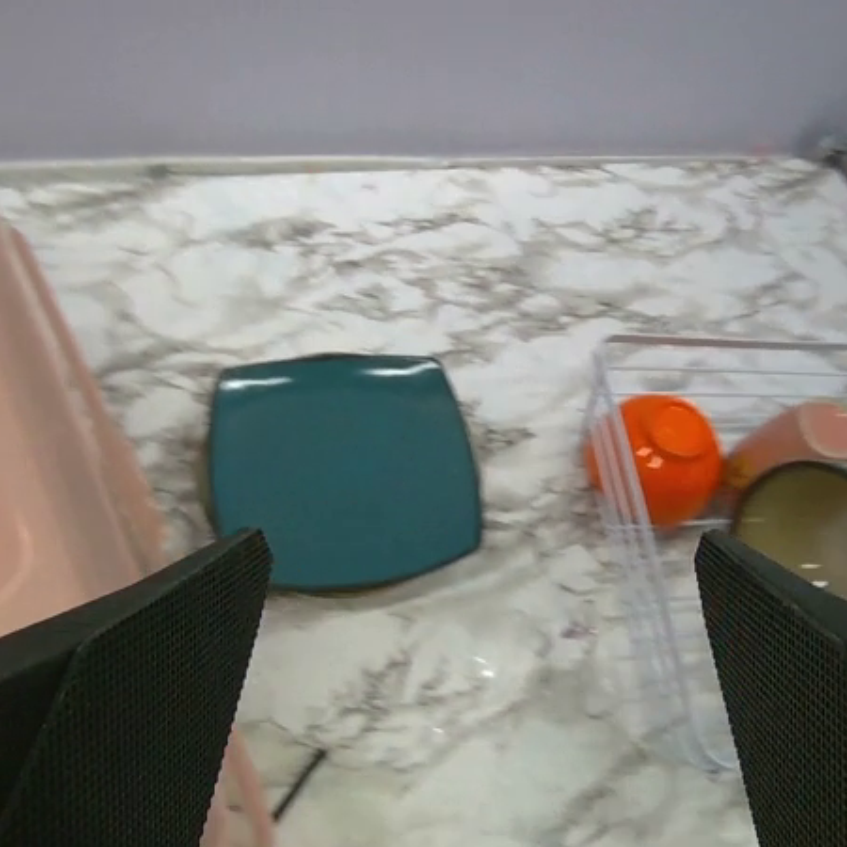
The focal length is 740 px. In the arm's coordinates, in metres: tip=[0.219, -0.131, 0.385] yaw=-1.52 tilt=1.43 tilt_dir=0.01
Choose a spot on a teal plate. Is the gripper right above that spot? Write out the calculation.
Teal plate: at (339, 452)
Going straight down, the gripper lands at: (365, 789)
Error right in the picture ≈ -0.042 m
Error up in the picture ≈ 0.218 m
Picture right, in the arm's axes = (cos(yaw), sin(yaw)) = (cos(-1.52), sin(-1.52)) = (0.051, -0.999)
Picture up, in the arm's axes = (-sin(yaw), cos(yaw)) = (0.999, 0.051)
Move = error right × picture right + error up × picture up = -0.042 × (0.051, -0.999) + 0.218 × (0.999, 0.051) = (0.216, 0.053) m
Goal = tip + move = (0.219, -0.131) + (0.216, 0.053) = (0.435, -0.078) m
Distance to move = √(0.216² + 0.053²) = 0.222 m
Lined up (within 0.02 m)? 0.222 ≥ 0.02, so no
